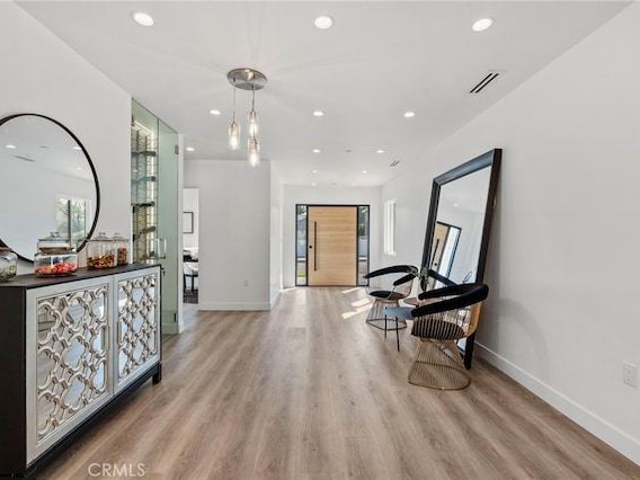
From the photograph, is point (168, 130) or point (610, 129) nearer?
point (610, 129)

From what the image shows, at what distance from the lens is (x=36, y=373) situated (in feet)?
4.99

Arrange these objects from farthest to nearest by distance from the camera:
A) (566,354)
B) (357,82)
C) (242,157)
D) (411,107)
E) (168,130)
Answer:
1. (242,157)
2. (168,130)
3. (411,107)
4. (357,82)
5. (566,354)

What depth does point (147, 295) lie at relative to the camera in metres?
2.50

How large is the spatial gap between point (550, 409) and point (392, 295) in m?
2.32

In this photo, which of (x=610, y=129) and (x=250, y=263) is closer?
(x=610, y=129)

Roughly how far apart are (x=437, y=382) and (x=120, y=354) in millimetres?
2476

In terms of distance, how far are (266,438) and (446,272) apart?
9.06 feet

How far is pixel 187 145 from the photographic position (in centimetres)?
454

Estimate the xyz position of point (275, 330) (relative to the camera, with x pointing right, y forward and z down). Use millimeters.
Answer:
(-595, 4267, 1211)

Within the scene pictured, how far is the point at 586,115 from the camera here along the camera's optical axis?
2.11m

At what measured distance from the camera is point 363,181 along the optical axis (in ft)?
24.1

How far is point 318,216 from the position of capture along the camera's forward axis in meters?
8.10

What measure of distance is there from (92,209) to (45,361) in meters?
1.27

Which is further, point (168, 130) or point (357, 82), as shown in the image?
point (168, 130)

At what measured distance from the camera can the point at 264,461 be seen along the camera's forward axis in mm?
1772

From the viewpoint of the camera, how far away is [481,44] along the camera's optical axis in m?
2.15

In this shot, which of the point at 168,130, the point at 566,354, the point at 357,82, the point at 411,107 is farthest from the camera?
the point at 168,130

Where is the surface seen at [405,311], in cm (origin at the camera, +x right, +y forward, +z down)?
(96, 361, 80)

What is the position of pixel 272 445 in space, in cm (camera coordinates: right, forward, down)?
(-29, 191, 123)

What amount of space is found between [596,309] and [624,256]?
0.39m

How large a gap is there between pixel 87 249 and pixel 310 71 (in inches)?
82.7

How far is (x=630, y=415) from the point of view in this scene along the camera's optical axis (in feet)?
5.95
